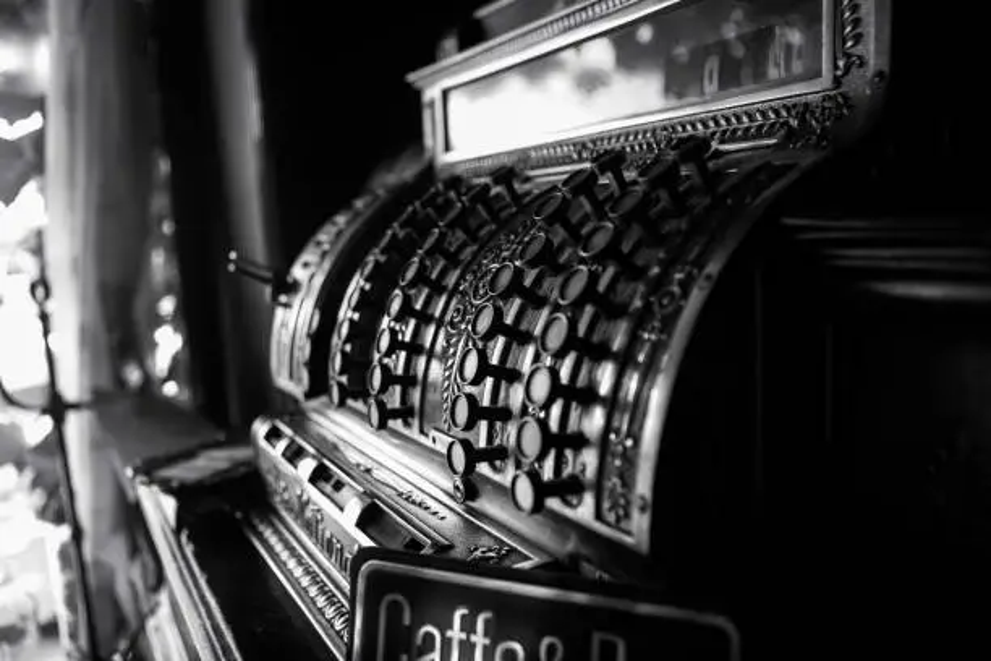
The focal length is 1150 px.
When the cash register key at 551,388 and the metal lever are compared by camera distance, the farther is the metal lever.
The distance of the point at 604,172 from the cash register key at 551,388 is about 15.2 centimeters.
The actual distance between the point at 863,548 and the metal lever at 263,277 is close to 58.9 centimeters.
Along the camera's viewing axis, the point at 863,548 is 59.4 centimeters out.
Compared with the point at 983,561, the point at 604,172 is farther from the lens by 12.7 centimeters.
Taking depth into account, the point at 983,561 and the point at 586,302 are 24.0 centimeters apart.
The point at 586,302 has a depth from the camera of 63.4 centimeters.
